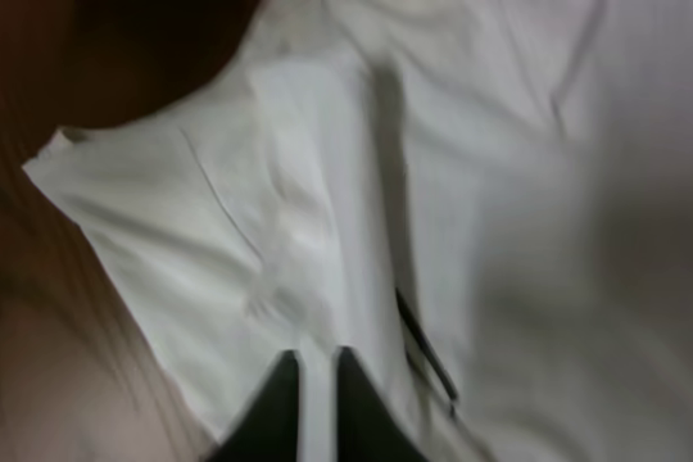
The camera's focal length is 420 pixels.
What is the forward (approach-axis) distance from the jaw tips to the white fabric at pixel (530, 113)? Answer in centimetres. Number only.
Answer: 17.8
If the end effector should aim straight at the white fabric at pixel (530, 113), what in-plane move is needed? Answer in centimetres. Number only. Count right and up as positive.
Answer: 12.4, 3.2
